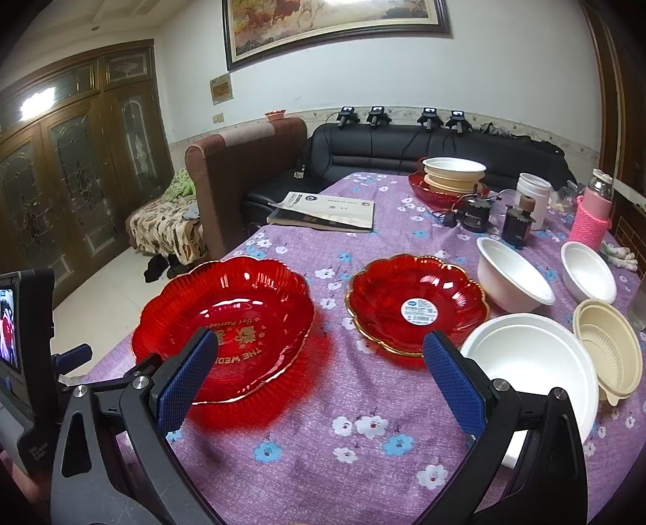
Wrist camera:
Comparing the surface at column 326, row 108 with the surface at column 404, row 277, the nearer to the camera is the surface at column 404, row 277.
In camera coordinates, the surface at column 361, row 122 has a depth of 154.5 cm.
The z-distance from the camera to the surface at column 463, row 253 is 35.0 cm.
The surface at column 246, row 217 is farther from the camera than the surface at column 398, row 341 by 120.8 cm.
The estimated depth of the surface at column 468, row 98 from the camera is 112.8 cm.
